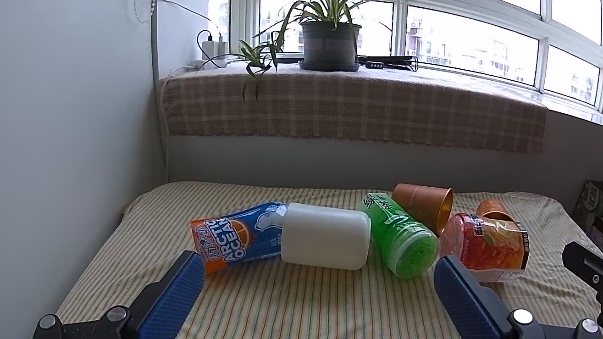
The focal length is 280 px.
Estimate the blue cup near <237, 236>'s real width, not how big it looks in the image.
About 5.8 centimeters
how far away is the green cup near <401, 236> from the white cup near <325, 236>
About 8.3 centimeters
